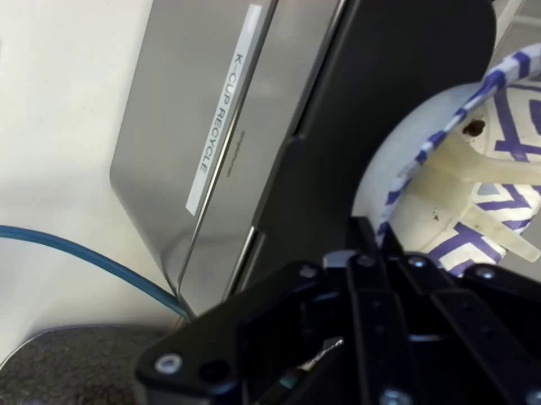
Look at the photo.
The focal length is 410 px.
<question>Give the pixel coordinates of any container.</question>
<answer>column 192, row 113</answer>
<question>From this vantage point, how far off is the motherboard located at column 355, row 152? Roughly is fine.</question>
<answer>Motherboard not visible</answer>
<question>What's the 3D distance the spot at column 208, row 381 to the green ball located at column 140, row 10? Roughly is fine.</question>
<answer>Not visible</answer>
